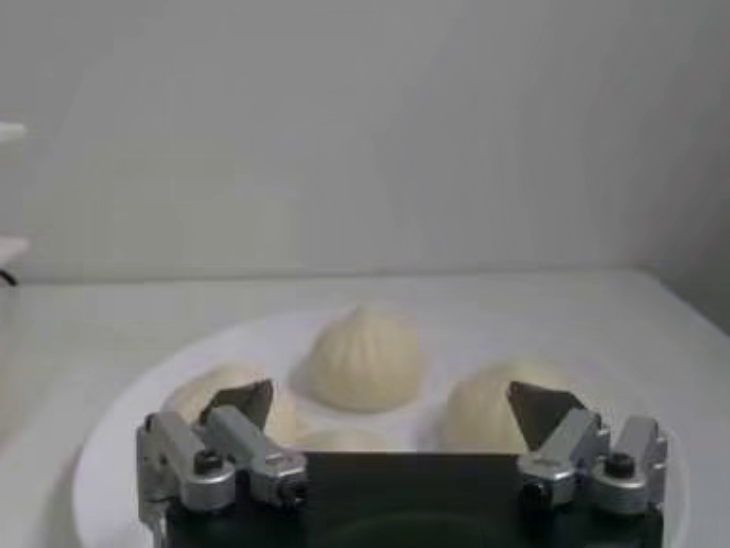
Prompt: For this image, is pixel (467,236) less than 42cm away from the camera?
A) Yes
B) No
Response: B) No

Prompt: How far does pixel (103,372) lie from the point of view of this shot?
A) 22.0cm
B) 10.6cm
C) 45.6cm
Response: C) 45.6cm

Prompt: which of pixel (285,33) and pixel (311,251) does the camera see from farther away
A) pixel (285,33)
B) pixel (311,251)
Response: B) pixel (311,251)

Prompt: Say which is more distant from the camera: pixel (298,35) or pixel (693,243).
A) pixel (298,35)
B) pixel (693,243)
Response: B) pixel (693,243)

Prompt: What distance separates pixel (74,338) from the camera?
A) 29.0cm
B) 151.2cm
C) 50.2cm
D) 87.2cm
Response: C) 50.2cm

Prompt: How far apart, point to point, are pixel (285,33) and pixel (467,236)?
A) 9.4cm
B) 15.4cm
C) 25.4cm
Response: C) 25.4cm

